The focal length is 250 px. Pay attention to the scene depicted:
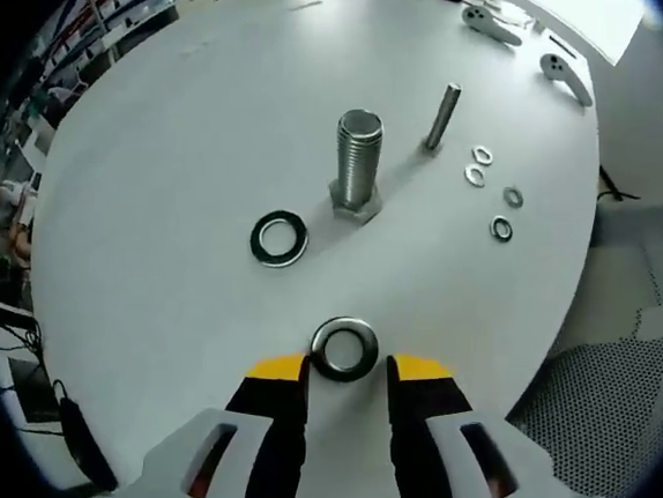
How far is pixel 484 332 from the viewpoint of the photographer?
0.418 ft

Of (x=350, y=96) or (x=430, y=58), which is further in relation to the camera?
(x=430, y=58)

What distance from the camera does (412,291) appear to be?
13.8 cm

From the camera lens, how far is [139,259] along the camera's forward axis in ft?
0.50

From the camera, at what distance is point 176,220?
161mm

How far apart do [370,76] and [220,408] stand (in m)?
0.31

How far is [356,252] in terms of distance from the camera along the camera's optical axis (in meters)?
0.15

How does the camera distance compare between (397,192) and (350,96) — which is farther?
(350,96)

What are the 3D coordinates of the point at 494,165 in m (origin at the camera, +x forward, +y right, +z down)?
(0.164, 0.137, -0.071)

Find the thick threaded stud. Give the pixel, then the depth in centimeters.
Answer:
[358,157], 10.5 centimeters

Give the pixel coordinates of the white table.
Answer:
(190, 140)

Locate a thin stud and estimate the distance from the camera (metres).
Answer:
[442, 117], 0.131 metres

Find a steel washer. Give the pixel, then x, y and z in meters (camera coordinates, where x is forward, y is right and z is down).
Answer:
[344, 348], at (0.131, 0.007, 0.056)

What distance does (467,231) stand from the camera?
0.486 ft

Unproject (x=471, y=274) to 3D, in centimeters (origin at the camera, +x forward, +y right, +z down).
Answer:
(13.9, 9.0, 1.7)

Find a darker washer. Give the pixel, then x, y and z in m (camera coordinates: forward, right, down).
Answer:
[278,238], at (0.152, -0.033, -0.007)

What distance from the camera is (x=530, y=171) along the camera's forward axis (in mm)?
163

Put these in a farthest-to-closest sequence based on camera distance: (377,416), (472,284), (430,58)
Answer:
(430,58), (472,284), (377,416)

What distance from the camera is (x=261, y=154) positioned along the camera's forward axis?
17.5 cm

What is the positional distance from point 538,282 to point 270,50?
386 millimetres

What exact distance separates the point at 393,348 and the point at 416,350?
14mm
